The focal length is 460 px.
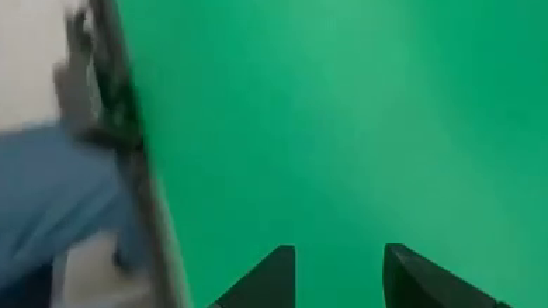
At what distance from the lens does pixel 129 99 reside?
295 millimetres

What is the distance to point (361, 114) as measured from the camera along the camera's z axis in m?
0.269

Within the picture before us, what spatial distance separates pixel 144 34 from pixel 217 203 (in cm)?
12.7

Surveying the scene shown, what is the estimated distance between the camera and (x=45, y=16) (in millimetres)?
1480

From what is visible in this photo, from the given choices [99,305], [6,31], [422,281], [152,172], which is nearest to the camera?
[422,281]

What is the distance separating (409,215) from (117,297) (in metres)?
0.729

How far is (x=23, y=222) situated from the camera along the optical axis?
0.551 meters

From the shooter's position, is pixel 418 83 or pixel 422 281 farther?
pixel 418 83

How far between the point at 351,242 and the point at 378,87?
3.62 inches

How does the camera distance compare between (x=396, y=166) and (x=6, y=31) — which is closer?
(x=396, y=166)

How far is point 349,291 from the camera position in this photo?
24.6 cm

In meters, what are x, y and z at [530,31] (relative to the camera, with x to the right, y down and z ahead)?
(0.146, -0.069, 0.258)

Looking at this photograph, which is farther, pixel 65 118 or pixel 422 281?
pixel 65 118

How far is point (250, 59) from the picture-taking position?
29.3 cm

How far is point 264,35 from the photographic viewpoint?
0.294 meters

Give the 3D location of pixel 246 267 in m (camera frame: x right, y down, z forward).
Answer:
(-0.015, 0.066, 0.261)

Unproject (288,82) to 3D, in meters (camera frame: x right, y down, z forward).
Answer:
(0.009, -0.043, 0.284)

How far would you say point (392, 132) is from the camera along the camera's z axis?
0.262m

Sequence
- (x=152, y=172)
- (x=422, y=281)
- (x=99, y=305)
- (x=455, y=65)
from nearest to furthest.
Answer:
1. (x=422, y=281)
2. (x=455, y=65)
3. (x=152, y=172)
4. (x=99, y=305)

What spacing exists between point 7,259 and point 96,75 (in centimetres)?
39.8

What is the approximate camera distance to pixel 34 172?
21.95 inches

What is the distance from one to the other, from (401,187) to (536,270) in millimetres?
82

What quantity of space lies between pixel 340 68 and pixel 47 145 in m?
0.434
